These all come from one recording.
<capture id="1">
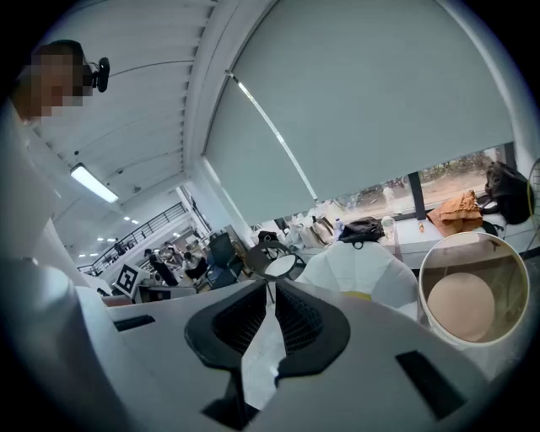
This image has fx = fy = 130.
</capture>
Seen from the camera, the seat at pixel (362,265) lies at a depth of 0.70 metres.
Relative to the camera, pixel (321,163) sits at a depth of 0.97 metres.
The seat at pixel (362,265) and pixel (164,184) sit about 4.05 metres from each other.
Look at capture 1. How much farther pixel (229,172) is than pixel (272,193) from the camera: 0.43 metres.
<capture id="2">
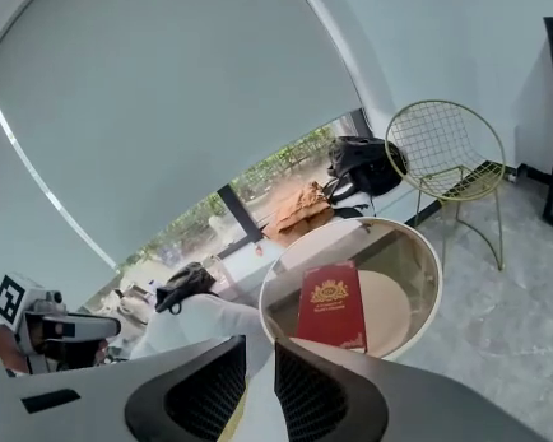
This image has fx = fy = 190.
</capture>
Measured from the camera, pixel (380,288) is 0.72 metres away.
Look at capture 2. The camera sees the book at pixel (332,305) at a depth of 0.46 metres.
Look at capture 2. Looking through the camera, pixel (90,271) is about 0.89 metres away.
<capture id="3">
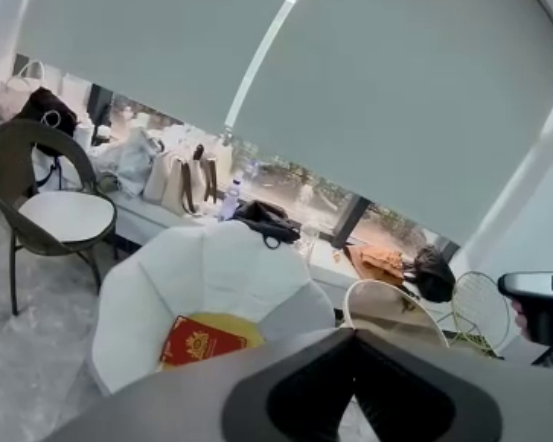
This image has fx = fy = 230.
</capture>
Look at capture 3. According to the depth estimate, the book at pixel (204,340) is 0.80 metres from the camera.
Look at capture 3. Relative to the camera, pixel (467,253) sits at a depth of 1.26 metres.
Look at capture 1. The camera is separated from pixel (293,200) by 1.43 metres.
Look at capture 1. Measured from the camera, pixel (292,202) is 1.45 metres away.
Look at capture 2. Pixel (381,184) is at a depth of 0.89 metres.
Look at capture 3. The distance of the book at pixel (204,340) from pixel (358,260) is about 0.92 metres.
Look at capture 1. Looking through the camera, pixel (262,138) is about 1.23 metres away.
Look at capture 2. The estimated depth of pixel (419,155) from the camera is 0.86 metres.
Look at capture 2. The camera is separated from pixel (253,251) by 1.07 metres.
